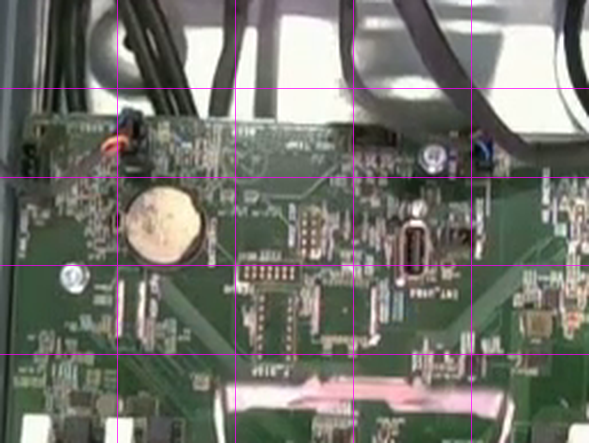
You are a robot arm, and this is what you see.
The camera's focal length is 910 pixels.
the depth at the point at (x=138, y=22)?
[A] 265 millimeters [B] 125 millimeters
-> A
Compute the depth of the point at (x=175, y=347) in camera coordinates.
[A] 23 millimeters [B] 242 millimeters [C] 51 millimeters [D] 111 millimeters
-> B
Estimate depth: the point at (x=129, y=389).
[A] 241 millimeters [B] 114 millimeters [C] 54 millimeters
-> A
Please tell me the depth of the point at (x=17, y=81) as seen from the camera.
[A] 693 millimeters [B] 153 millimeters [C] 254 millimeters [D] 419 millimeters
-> C
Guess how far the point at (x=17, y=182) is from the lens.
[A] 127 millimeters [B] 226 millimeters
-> B
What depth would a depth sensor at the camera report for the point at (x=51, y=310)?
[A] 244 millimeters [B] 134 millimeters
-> A
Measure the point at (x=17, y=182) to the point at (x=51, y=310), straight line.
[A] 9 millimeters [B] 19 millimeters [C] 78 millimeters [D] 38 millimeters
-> D
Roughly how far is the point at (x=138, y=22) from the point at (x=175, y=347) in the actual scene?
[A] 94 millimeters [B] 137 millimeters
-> A
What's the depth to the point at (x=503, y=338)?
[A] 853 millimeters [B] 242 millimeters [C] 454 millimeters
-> B
